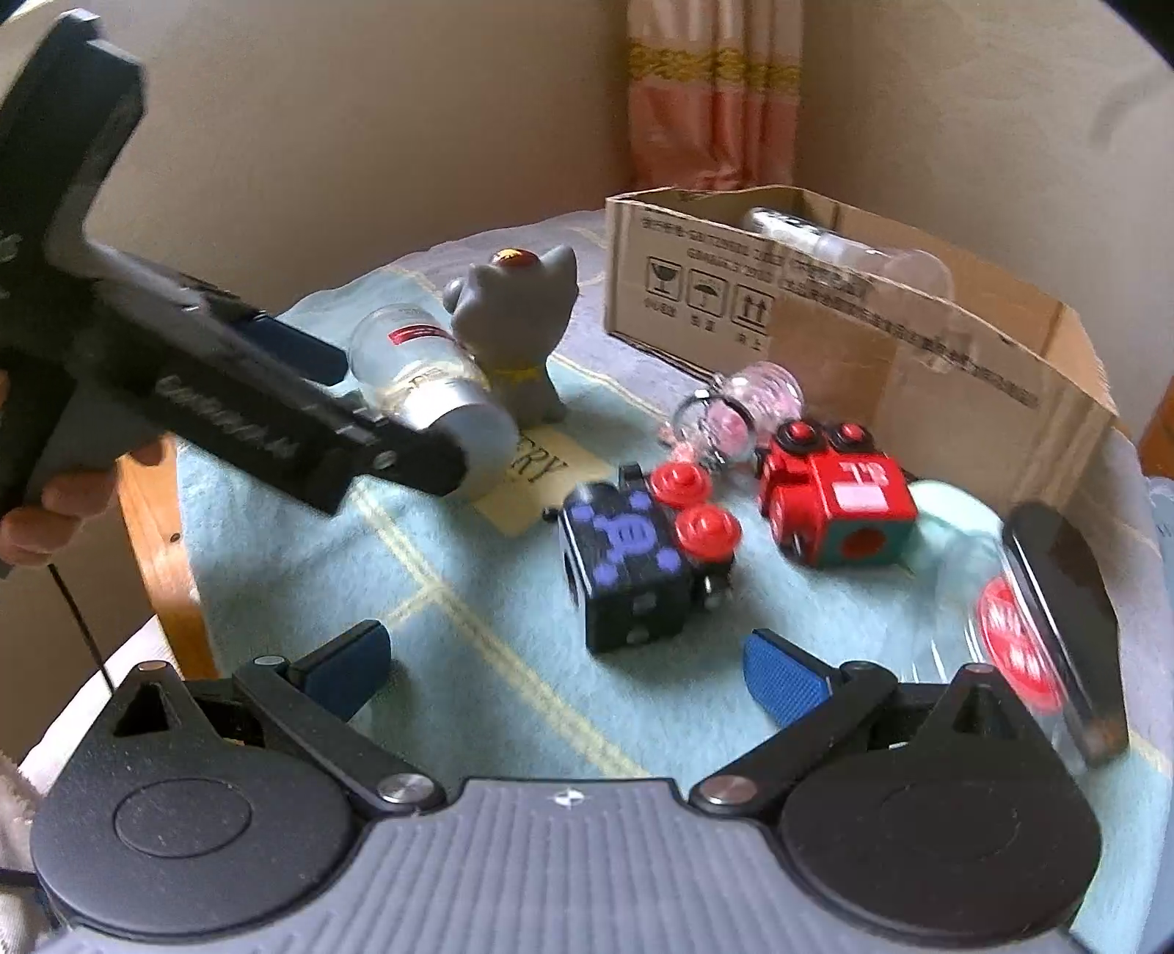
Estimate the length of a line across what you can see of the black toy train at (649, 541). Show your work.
Physical span ≈ 5.4 cm
Edge pixels: (625, 465), (678, 632)
Span in pixels = √((678 - 625)² + (632 - 465)²) = 175 px
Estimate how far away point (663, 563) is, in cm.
14.2
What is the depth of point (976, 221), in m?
0.609
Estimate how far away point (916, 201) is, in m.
0.671
